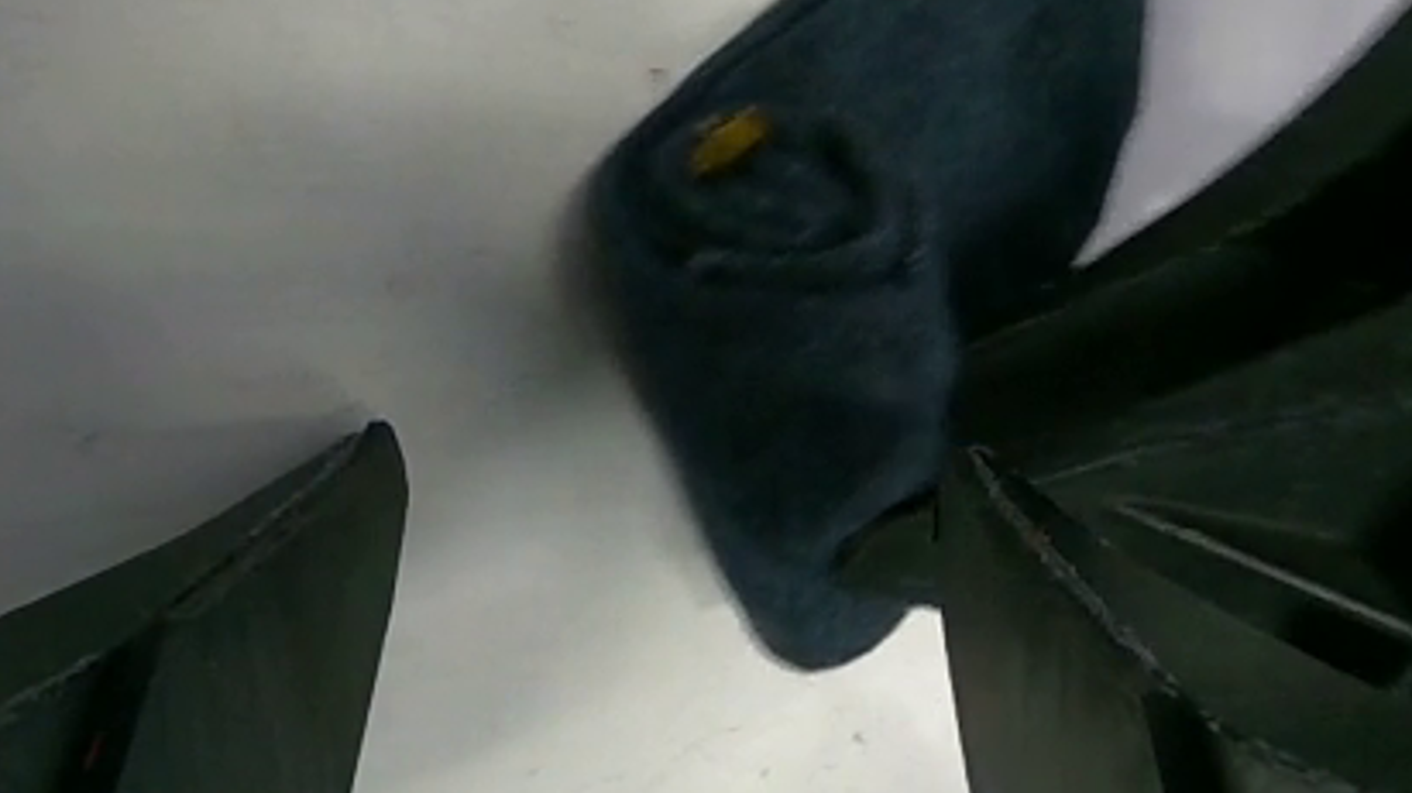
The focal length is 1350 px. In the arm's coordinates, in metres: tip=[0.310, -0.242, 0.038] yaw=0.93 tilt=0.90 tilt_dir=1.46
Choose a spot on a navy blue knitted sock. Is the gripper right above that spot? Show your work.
Navy blue knitted sock: pixel (881, 166)
Going straight down, the gripper lands at: (508, 384)
Offset right in the picture ≈ 0.045 m
Offset up in the picture ≈ 0.022 m
Picture right, in the arm's axes = (cos(yaw), sin(yaw)) = (cos(0.93), sin(0.93)) = (0.598, 0.802)
Picture up, in the arm's axes = (-sin(yaw), cos(yaw)) = (-0.802, 0.598)
Move = offset right × picture right + offset up × picture up = 0.045 × (0.598, 0.802) + 0.022 × (-0.802, 0.598) = (0.009, 0.049) m
Target = tip + move = (0.310, -0.242) + (0.009, 0.049) = (0.319, -0.193) m
Length of the move = √(0.009² + 0.049²) = 0.050 m
Lined up (within 0.02 m)? 0.050 ≥ 0.02, so no
